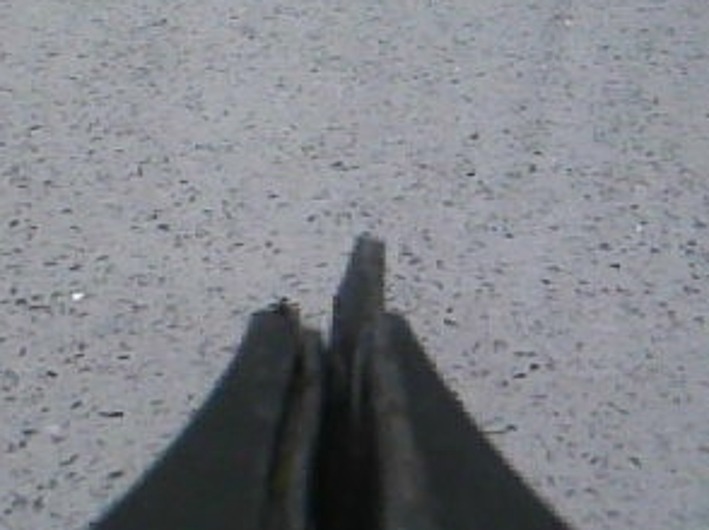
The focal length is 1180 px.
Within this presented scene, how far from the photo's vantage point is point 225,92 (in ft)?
1.027

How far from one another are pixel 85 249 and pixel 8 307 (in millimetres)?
23

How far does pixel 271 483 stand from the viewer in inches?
3.45

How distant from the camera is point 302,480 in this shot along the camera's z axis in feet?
0.328

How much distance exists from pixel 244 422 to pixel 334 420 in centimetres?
2.0

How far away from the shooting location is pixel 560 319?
0.787 ft

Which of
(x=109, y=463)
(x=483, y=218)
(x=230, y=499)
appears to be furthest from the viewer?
(x=483, y=218)

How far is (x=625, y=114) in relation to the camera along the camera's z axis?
12.48 inches

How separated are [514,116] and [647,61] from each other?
0.062 metres

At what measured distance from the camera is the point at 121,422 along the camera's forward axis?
0.207 m

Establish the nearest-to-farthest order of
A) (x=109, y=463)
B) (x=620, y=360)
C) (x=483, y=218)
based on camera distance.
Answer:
(x=109, y=463) → (x=620, y=360) → (x=483, y=218)

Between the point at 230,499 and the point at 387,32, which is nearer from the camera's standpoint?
the point at 230,499

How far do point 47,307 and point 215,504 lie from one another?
159 mm

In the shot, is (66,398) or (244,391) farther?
(66,398)

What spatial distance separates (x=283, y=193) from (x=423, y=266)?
0.133 ft

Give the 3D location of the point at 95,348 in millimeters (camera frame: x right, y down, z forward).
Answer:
(-48, 15, 223)

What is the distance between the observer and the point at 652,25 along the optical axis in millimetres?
374

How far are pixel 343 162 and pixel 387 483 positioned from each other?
7.97 inches

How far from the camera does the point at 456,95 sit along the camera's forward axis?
1.052 feet

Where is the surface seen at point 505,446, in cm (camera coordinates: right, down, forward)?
(2.6, 3.1, 20.9)

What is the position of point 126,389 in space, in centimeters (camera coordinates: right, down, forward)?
(-4.1, 2.2, 21.4)

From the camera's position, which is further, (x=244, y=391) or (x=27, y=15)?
(x=27, y=15)

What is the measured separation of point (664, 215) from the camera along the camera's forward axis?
27.5cm
